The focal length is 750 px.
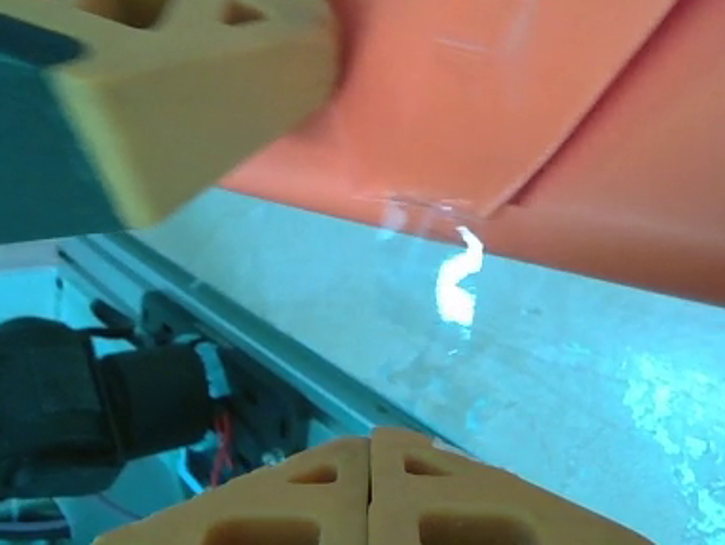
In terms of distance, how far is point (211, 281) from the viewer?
0.476 metres

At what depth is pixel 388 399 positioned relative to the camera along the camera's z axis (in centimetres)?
35.0

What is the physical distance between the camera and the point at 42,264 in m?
0.713

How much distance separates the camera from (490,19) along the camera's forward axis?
0.086m

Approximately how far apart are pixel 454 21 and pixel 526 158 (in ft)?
0.067

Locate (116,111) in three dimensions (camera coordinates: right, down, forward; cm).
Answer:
(-3.1, -2.0, 9.2)

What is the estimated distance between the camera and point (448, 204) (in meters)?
0.095

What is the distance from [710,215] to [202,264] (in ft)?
1.429

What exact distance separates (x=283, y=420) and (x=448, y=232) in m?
0.318

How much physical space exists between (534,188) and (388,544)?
0.041 meters

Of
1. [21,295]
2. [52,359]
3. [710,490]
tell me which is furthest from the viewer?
[21,295]

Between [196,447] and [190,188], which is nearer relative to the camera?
[190,188]

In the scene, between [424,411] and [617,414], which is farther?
[424,411]

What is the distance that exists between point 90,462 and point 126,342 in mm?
150

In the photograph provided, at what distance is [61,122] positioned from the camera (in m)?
0.093

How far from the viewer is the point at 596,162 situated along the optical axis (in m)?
0.078

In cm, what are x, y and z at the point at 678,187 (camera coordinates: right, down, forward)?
(3.1, -0.8, 7.2)

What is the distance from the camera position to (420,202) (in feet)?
0.327

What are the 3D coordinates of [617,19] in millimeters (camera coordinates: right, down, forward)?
(26, -25, 72)

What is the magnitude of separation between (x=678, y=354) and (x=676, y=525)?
0.179 ft

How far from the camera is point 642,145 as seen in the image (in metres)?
0.074

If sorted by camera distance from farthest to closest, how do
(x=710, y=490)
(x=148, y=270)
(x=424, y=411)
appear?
(x=148, y=270) > (x=424, y=411) > (x=710, y=490)

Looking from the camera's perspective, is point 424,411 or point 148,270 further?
point 148,270
